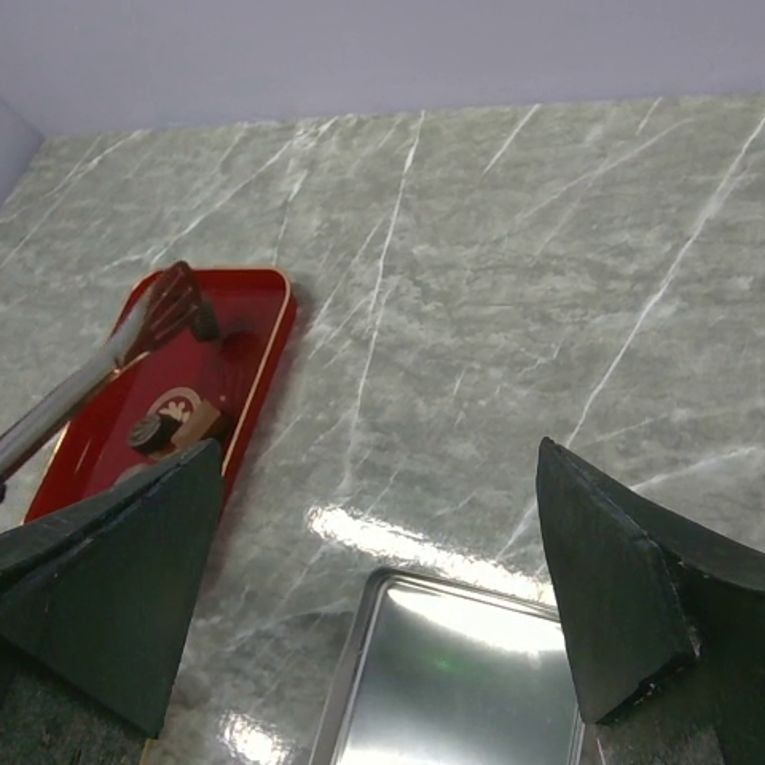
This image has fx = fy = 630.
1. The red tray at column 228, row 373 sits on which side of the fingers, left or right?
Left
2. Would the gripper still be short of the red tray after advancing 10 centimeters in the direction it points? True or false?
True
